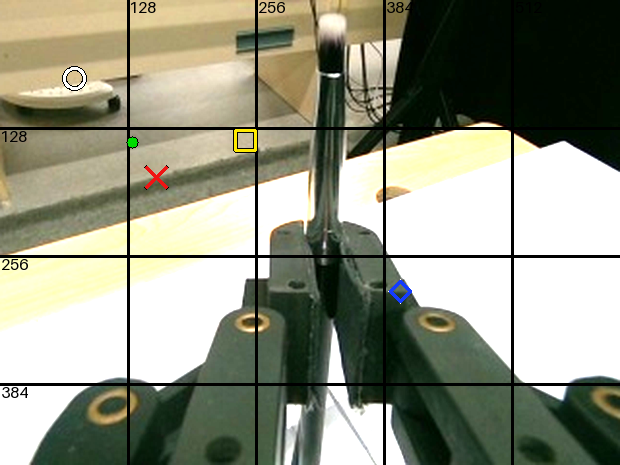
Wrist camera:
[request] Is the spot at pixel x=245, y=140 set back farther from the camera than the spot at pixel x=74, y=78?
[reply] yes
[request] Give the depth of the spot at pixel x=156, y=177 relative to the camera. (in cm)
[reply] 139 cm
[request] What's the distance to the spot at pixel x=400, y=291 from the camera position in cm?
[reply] 8 cm
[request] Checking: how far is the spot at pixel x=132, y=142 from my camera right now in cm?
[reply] 152 cm
